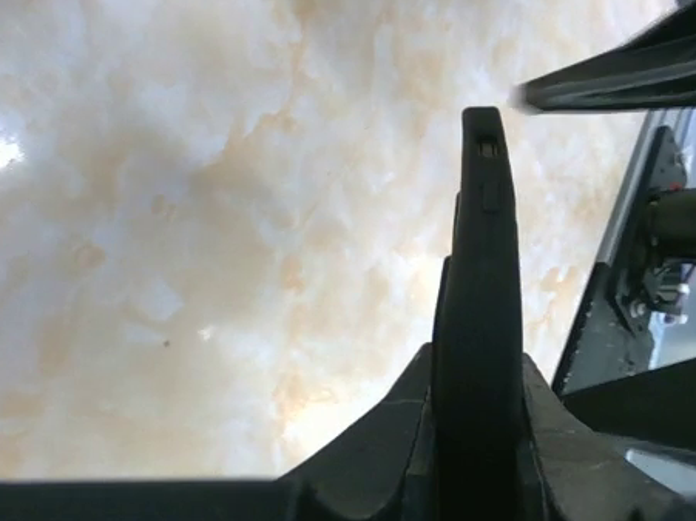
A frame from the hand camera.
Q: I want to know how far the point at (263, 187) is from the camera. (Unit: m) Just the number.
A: 0.264
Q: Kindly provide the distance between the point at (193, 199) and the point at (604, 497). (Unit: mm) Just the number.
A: 199
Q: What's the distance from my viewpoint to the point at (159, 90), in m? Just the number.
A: 0.236
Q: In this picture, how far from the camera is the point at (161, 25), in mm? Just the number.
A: 237
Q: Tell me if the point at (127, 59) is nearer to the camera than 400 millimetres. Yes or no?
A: yes
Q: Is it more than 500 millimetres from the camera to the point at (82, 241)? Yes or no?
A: no
